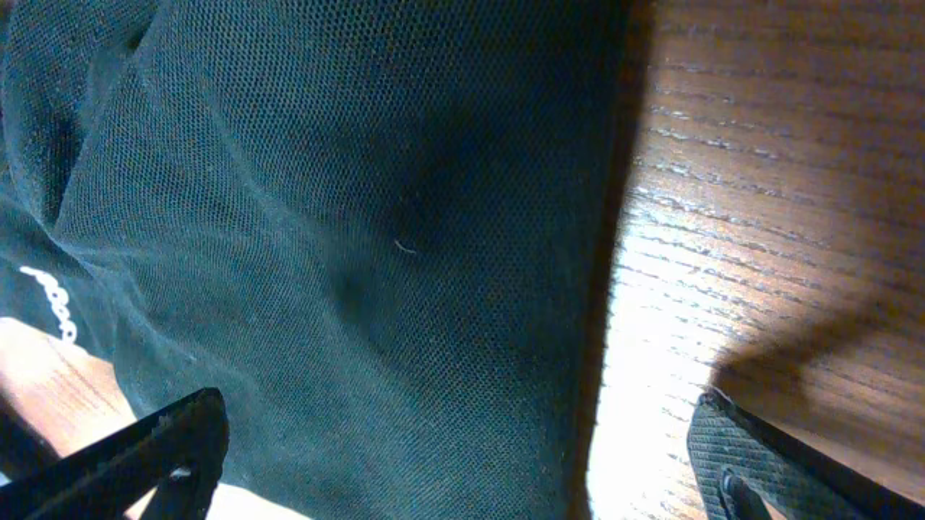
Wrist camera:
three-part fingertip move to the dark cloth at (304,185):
31 mm to the left; 45 mm up; 20 mm forward.
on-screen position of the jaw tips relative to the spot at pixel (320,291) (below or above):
Below.
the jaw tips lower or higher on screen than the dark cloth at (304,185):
Lower.
